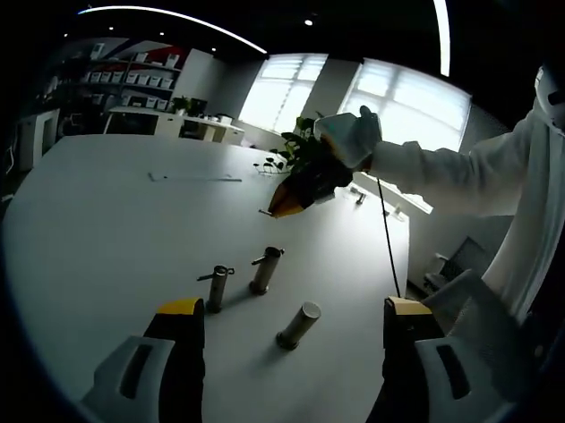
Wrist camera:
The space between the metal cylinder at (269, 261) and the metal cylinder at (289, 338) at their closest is 6.0 centimeters.
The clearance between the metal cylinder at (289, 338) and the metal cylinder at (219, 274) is 6.8 centimeters.
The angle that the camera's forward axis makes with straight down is 68 degrees.
